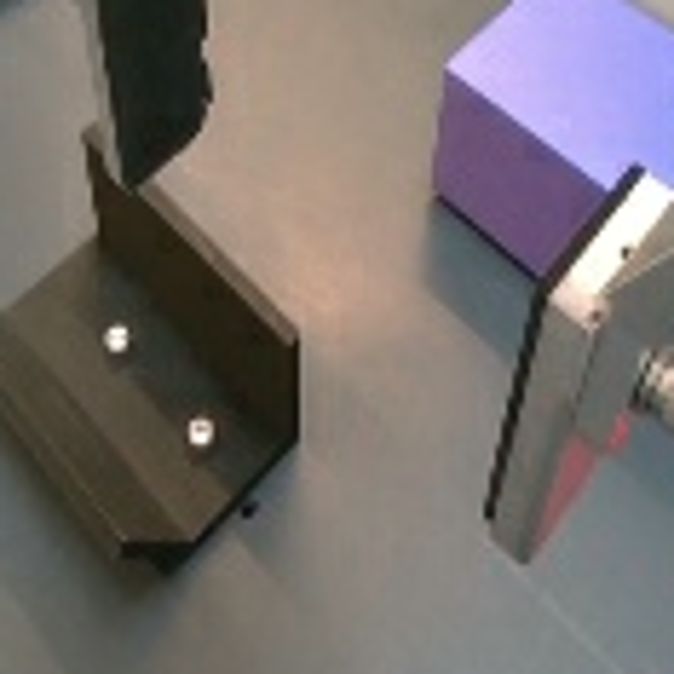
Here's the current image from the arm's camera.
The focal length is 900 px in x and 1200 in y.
Q: Now find how far the board at column 550, row 135 is from point column 169, row 469. [cm] Round it.
A: 18 cm.
Q: how far is it point column 54, row 31 to point column 77, row 601
[cm] Round it.
A: 26 cm.
Q: depth of the board at column 550, row 135
[cm] Round it.
A: 37 cm.
Q: Point column 555, row 221 — depth in cm? Round it.
A: 38 cm.
Q: Estimate the camera's range to point column 152, row 313. [cm] Round it.
A: 38 cm.
Q: 30 cm — is point column 54, row 31 closer than that to the camera?
A: No.
